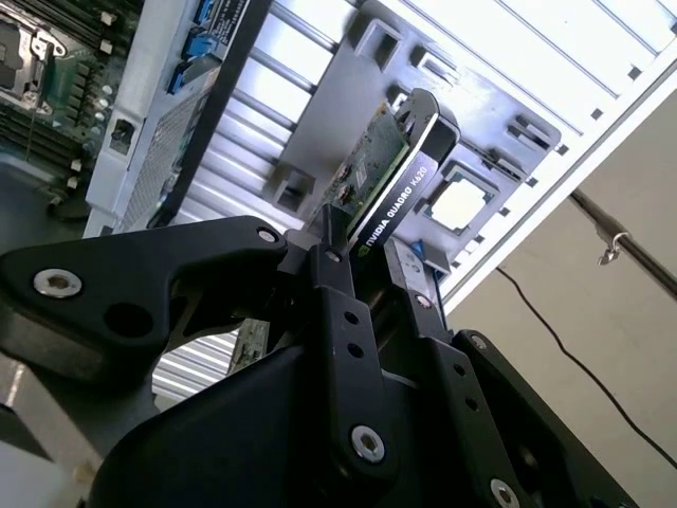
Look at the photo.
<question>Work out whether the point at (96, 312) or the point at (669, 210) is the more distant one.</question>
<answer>the point at (669, 210)</answer>
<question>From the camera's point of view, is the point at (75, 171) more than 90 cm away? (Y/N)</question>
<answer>N</answer>
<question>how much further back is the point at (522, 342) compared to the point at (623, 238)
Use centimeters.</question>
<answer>roughly 115.5 cm</answer>
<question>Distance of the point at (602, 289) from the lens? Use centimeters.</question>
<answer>roughly 155.2 cm</answer>
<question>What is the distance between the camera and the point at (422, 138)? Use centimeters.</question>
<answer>roughly 12.3 cm</answer>
